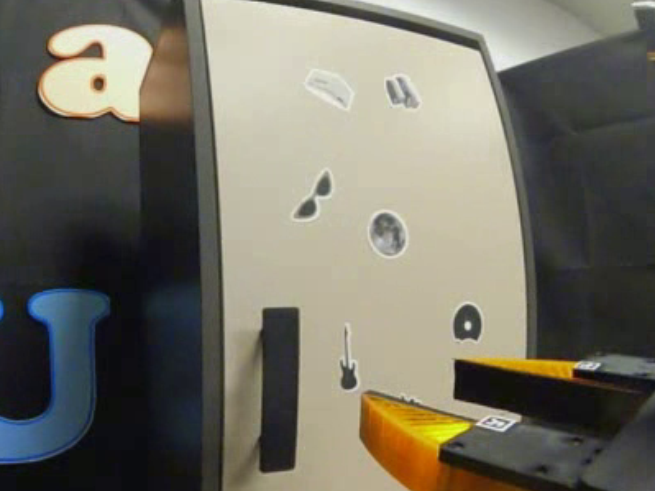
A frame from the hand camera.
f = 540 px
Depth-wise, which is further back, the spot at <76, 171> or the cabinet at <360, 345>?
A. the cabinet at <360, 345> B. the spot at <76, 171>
B
